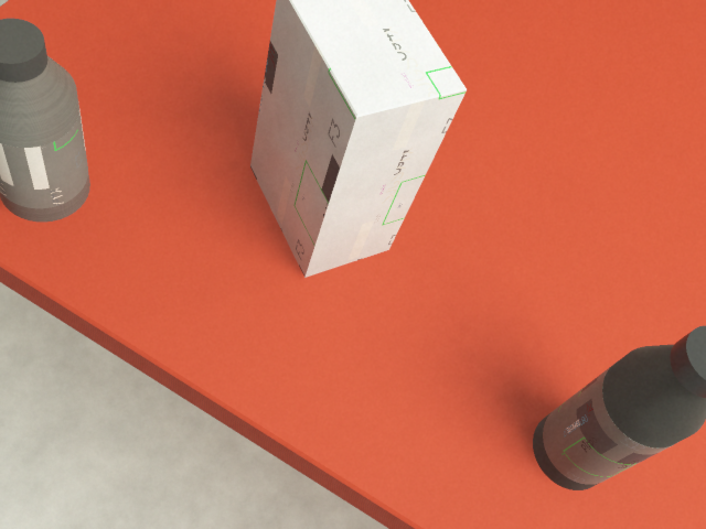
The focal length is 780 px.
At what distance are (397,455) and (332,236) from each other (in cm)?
13.2

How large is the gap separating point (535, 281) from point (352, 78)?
0.224 m

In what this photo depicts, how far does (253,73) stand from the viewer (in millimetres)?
564

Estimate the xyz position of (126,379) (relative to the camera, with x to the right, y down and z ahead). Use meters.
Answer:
(-0.356, 0.181, 1.222)

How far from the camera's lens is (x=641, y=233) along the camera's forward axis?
1.855 feet

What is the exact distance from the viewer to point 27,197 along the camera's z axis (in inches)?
17.65

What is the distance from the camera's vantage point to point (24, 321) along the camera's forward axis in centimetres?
123.4

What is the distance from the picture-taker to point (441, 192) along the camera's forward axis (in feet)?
1.791

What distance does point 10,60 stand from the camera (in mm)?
373

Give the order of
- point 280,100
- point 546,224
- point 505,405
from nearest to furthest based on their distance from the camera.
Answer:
point 280,100 → point 505,405 → point 546,224

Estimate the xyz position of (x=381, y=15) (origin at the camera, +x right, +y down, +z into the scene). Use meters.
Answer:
(0.014, -0.125, 0.392)

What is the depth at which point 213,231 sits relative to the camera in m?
0.492

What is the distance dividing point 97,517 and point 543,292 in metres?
0.845

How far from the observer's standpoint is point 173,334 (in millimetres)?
453

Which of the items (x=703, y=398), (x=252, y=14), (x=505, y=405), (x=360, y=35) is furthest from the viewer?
(x=252, y=14)

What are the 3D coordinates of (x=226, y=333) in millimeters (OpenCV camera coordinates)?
(-75, 41, 461)

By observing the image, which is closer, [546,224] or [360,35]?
[360,35]

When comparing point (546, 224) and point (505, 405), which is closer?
point (505, 405)

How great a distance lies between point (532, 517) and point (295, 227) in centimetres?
21.9

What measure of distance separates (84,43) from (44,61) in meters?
0.170

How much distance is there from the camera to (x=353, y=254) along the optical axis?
0.491 m

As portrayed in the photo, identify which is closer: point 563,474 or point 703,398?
point 703,398

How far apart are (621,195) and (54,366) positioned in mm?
938
